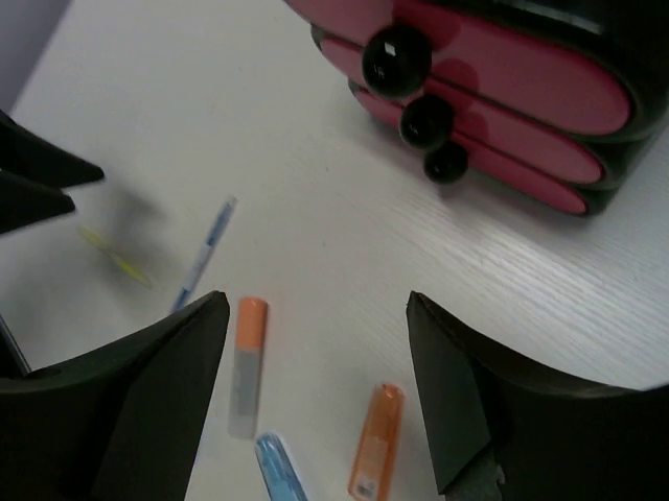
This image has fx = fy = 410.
Before the grasp: does the black knob located at <398, 52> fit within a 2 inches grip aperture? Yes
Out of the orange marker located at <377, 448> and the black knob located at <398, 52>, which one is the farther away? Tell me briefly. The orange marker is more distant.
